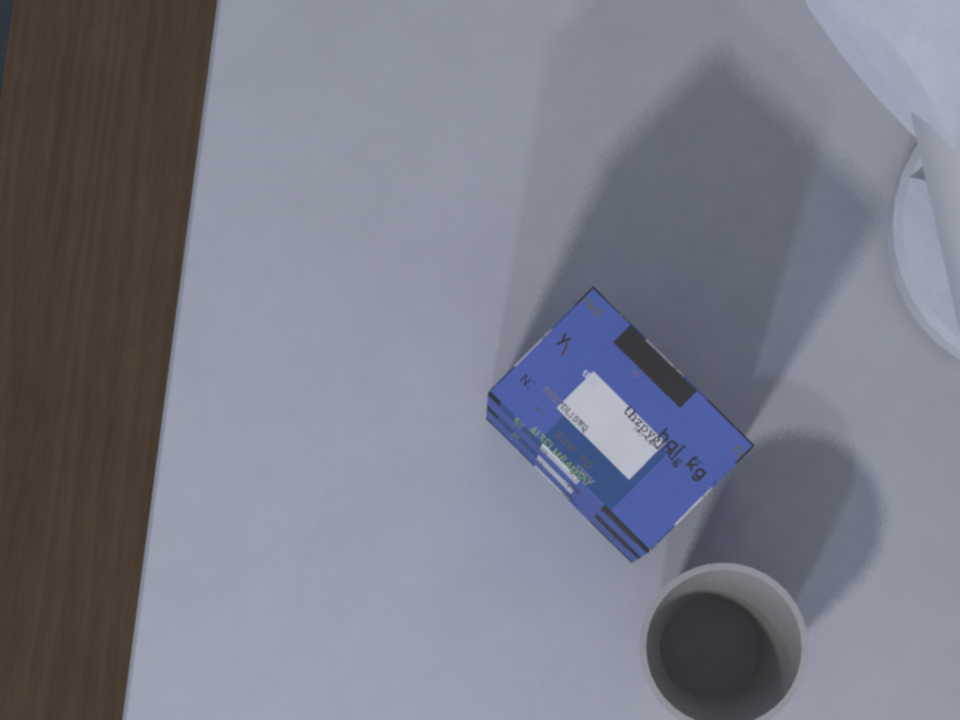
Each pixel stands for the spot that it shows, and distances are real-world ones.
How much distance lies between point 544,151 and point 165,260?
749 millimetres

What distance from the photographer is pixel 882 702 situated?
182.7 cm

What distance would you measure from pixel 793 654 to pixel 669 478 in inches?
5.21

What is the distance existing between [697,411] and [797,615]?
0.123 metres

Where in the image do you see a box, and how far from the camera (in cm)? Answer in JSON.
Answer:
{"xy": [614, 426], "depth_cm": 165.1}

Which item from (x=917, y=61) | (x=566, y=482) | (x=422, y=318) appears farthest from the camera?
(x=422, y=318)

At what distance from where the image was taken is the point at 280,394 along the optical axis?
183.7cm

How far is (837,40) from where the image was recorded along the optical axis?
1.598m

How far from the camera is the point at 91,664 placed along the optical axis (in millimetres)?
2537

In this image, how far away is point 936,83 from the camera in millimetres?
1515

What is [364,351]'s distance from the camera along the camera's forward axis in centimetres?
183.9

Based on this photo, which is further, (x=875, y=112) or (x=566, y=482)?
(x=875, y=112)

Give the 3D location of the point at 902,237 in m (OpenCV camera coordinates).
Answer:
(0.193, -0.056, 1.809)

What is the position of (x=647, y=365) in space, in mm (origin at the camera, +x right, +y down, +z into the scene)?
(70, 2, 1653)

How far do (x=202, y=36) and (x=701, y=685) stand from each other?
0.875 meters

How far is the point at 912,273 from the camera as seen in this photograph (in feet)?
5.929

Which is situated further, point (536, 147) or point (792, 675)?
point (536, 147)

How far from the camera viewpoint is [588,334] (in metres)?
1.654
